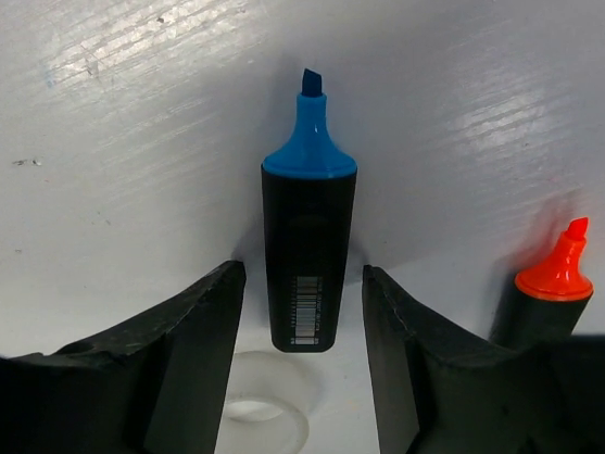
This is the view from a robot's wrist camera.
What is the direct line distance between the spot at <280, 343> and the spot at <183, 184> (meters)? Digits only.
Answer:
0.067
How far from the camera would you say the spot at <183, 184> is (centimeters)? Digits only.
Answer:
13.4
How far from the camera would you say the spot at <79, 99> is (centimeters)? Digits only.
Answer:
12.1
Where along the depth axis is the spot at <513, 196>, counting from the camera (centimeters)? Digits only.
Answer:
13.7
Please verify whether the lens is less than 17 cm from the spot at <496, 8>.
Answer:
Yes.
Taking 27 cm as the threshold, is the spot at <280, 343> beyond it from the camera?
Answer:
No.
